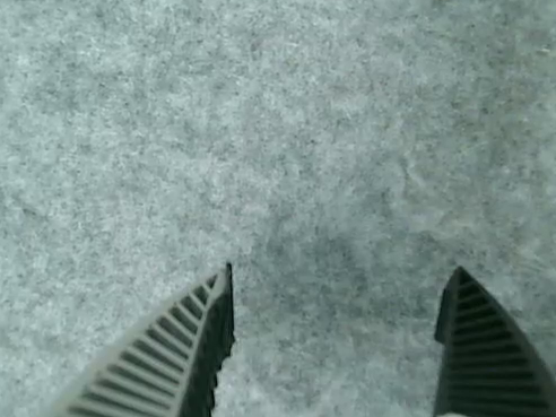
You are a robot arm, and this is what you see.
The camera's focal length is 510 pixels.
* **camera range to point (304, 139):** 14.7 cm
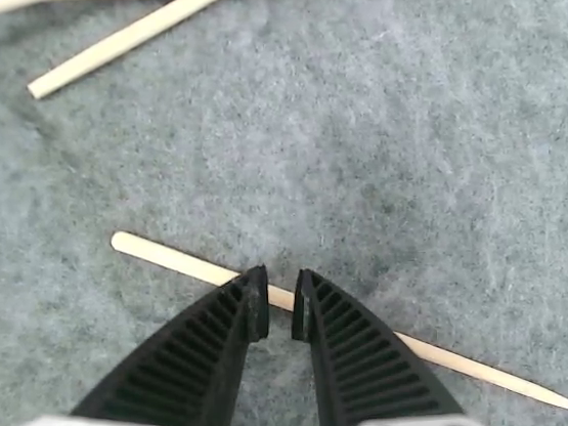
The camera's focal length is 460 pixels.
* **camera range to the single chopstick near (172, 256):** 13.9 cm
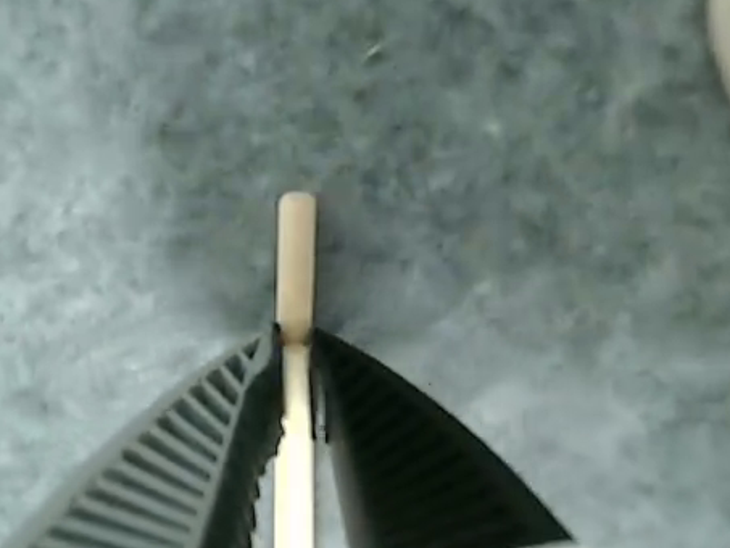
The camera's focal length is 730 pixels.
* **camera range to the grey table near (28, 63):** 11.4 cm
